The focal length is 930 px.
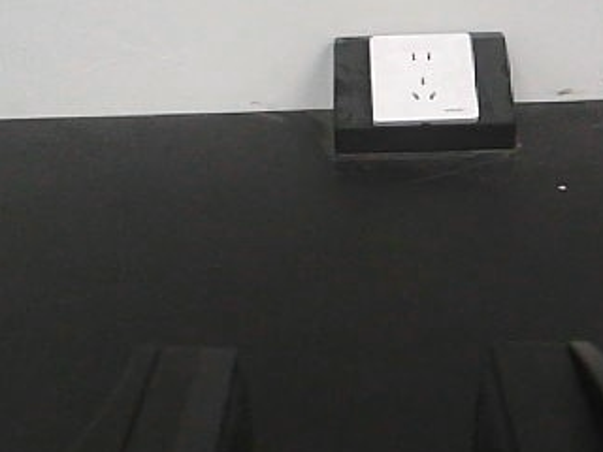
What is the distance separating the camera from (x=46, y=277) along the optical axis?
0.640 meters

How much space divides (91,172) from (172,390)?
0.673 m

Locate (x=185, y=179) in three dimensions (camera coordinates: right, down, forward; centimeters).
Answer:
(-9.1, -3.7, 73.8)

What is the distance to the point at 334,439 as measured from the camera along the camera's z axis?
0.495 meters

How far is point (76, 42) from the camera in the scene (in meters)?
0.813

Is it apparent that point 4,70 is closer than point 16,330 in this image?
No

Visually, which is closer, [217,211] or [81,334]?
[81,334]

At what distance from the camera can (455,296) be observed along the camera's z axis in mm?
589

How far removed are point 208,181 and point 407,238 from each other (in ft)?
0.579

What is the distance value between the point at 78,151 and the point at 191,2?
6.21 inches

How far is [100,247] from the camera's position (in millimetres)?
666

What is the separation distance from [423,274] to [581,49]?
30.8 cm

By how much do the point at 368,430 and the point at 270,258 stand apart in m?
0.173

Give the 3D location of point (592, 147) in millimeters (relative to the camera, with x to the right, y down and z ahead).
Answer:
(236, -63, 739)

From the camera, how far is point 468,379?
52.6 cm

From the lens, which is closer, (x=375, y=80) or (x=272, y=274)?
(x=272, y=274)

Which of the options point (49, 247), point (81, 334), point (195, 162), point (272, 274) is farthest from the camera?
point (195, 162)

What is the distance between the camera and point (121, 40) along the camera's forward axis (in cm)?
81.0

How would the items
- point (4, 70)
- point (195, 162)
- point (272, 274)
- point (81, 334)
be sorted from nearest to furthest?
point (81, 334) → point (272, 274) → point (195, 162) → point (4, 70)

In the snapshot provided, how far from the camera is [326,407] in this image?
0.515 m

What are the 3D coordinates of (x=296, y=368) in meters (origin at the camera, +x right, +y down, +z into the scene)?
(-0.002, 0.082, 0.544)

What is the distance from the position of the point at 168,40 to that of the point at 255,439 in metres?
0.423

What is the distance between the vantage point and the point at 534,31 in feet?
2.583
